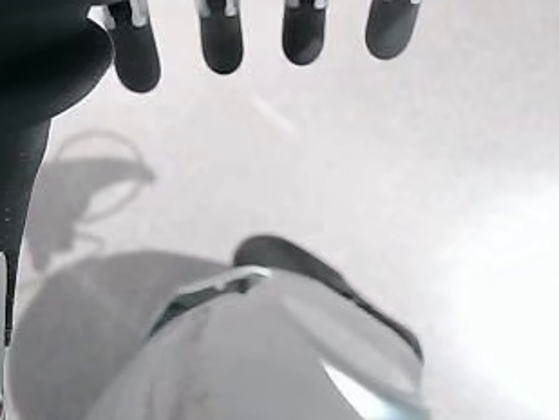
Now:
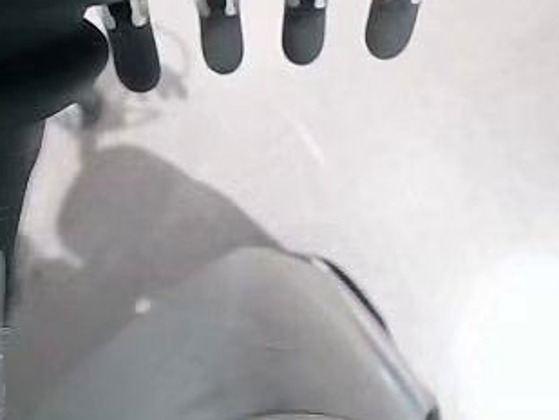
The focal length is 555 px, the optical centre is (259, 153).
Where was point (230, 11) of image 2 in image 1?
on the gripper
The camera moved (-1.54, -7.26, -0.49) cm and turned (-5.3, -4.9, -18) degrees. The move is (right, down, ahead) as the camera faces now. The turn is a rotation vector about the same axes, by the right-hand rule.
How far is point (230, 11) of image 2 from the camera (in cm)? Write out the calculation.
Same point in image 1: it moves with the camera, so can't triangulate
Depth ≈ 15.9 cm
